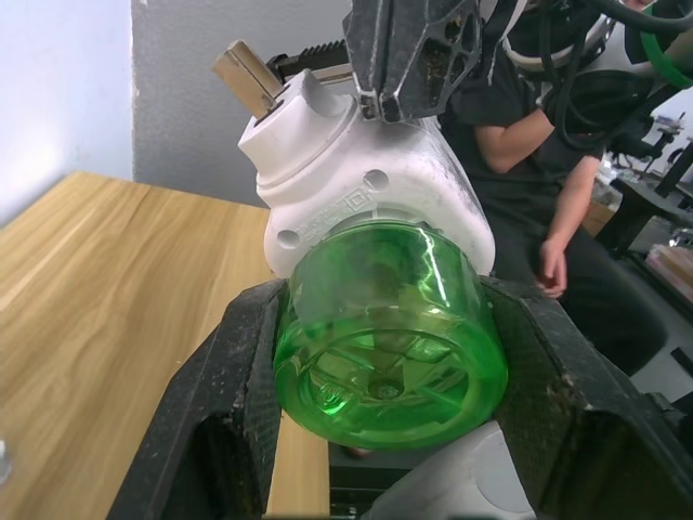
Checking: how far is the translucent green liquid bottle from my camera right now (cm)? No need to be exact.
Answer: around 8 centimetres
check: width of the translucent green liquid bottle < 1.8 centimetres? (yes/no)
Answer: no
